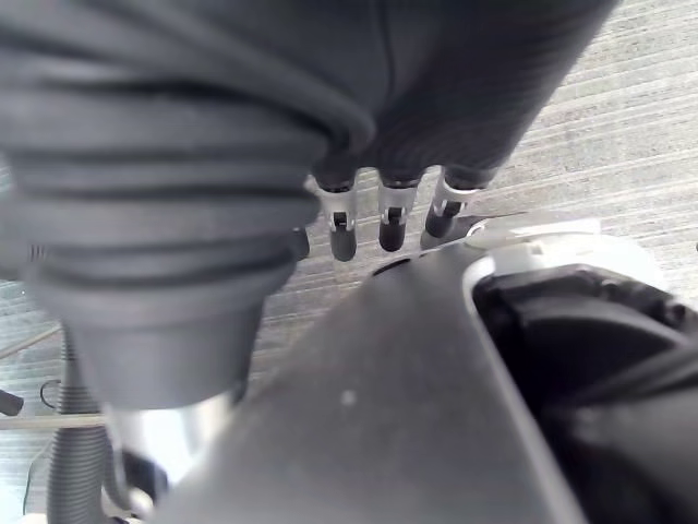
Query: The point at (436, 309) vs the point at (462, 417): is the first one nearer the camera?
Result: no
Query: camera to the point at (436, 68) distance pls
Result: roughly 8 centimeters
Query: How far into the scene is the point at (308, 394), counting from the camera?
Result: roughly 7 centimeters
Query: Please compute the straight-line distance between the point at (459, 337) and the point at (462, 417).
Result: roughly 3 centimeters
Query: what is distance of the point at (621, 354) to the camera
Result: roughly 7 centimeters
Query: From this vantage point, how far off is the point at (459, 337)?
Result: roughly 7 centimeters
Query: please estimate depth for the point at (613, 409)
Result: roughly 6 centimeters
